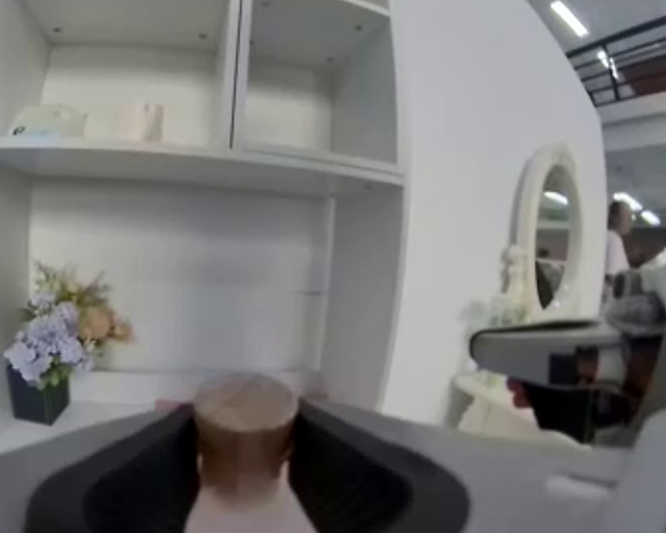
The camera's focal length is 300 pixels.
Checking: how far is the small container at (244, 428) from my camera right now, in cm? Roughly is fine.
=> 9
Please report the distance between the lens and pixel (20, 207). I need it in cm. Roughly is fine.
=> 35
Pixel (466, 292) or pixel (72, 286), which one's closer?
=> pixel (72, 286)
What's the depth to pixel (391, 260), in cm? Roughly is fine.
=> 53
So how far away from us is pixel (82, 292) in this picture, in cm? Roughly is fine.
=> 44
Please verify whether the lens is less than 30 cm from pixel (252, 181). Write 1 for yes and 0 for no.
=> 0
What is the direct line distance between the small container at (244, 428) and pixel (82, 292), in cm? Roughly is fine.
=> 57
In three-dimensional space, how far apart are pixel (72, 286) and pixel (326, 4), in cm? Roughly is fine.
=> 70
